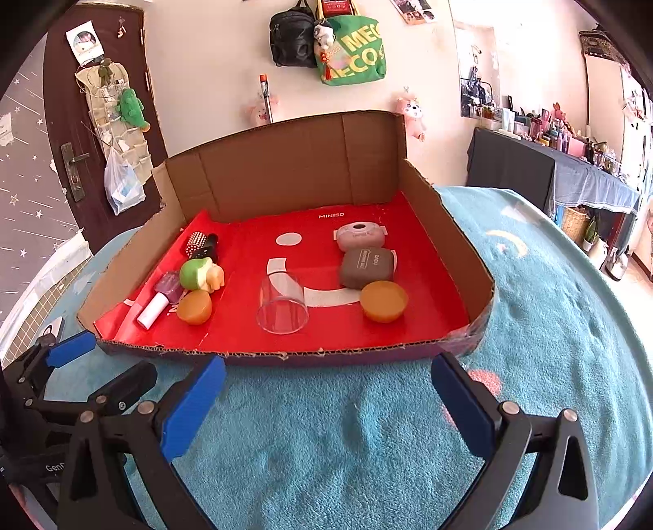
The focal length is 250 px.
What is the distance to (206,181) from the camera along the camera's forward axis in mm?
325

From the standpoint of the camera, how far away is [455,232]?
0.517 feet

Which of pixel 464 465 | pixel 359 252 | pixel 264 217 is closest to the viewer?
pixel 464 465

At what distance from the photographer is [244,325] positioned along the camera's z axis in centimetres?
20.5

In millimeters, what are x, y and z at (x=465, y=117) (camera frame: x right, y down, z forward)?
(795, -956, 1046)

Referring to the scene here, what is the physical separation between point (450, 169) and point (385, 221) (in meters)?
1.321

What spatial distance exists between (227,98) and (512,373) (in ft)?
4.932

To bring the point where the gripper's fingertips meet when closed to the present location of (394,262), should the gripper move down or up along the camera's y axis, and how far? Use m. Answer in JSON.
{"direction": "up", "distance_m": 0.055}

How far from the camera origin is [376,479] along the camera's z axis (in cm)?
10.7

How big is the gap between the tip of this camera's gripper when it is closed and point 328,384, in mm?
46

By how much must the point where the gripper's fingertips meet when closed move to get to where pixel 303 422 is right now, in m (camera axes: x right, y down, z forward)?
(-0.016, 0.053, 0.012)

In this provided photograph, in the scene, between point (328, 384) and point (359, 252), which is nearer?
point (328, 384)

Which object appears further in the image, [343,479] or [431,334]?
[431,334]

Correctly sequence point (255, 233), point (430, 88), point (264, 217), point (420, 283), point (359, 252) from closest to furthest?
point (420, 283) → point (359, 252) → point (255, 233) → point (264, 217) → point (430, 88)

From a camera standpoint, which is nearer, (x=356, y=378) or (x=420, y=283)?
(x=356, y=378)

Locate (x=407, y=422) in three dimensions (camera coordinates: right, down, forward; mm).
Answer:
(50, 87, 132)

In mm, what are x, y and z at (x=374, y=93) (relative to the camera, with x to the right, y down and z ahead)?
(240, -978, 998)

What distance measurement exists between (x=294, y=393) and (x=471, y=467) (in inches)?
5.01

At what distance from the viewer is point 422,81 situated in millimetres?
932

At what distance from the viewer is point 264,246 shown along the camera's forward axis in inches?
11.74

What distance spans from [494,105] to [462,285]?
63.30 inches

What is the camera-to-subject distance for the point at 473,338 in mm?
130

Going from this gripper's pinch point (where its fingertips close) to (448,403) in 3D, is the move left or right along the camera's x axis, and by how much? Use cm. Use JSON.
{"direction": "right", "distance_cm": 4.8}

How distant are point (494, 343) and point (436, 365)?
0.099 meters

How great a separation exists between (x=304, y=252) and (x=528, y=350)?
0.245 metres

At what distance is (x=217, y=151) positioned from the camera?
0.296 metres

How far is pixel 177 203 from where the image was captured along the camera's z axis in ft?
1.130
